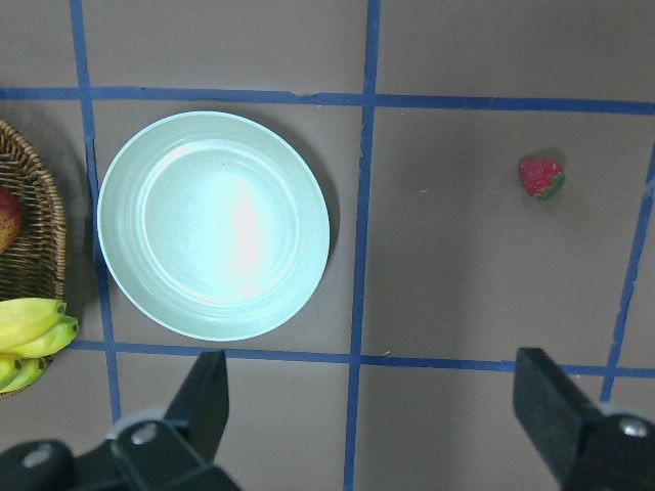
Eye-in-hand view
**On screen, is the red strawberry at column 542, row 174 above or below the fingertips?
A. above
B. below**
A

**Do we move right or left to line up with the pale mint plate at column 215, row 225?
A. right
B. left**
B

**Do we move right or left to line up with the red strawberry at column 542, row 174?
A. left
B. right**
B

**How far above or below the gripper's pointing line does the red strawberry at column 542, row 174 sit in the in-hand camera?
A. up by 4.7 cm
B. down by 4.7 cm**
A

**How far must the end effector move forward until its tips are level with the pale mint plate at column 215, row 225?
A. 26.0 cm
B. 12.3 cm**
A

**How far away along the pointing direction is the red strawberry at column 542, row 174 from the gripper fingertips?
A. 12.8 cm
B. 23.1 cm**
B

